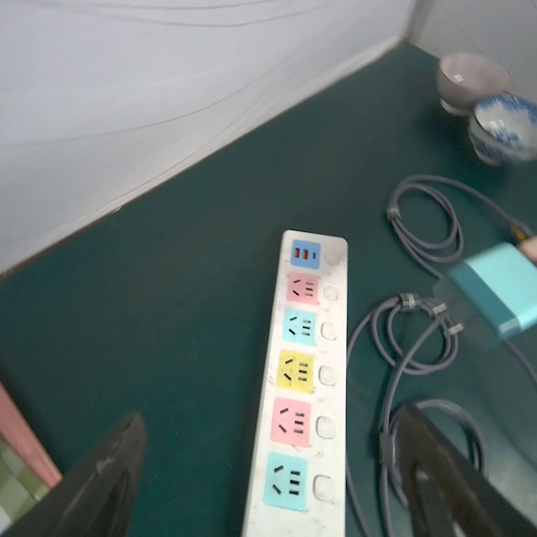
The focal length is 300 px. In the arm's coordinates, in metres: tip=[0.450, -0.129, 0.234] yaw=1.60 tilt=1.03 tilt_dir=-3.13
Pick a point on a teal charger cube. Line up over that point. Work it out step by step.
Teal charger cube: at (508, 291)
Spot straight below the gripper: (254, 449)
Offset right in the picture ~ 0.139 m
Offset up in the picture ~ 0.065 m
Picture right, in the arm's axes = (cos(yaw), sin(yaw)) = (cos(1.60), sin(1.60)) = (-0.029, 1.000)
Picture up, in the arm's axes = (-sin(yaw), cos(yaw)) = (-1.000, -0.029)
Move = offset right * picture right + offset up * picture up = 0.139 * (-0.029, 1.000) + 0.065 * (-1.000, -0.029) = (-0.069, 0.137) m
New position = tip + move = (0.450, -0.129) + (-0.069, 0.137) = (0.381, 0.008) m
Length of the move = sqrt((-0.069)**2 + 0.137**2) = 0.153 m
Lined up before moving (within 0.02 m)? 0.153 >= 0.02, so no
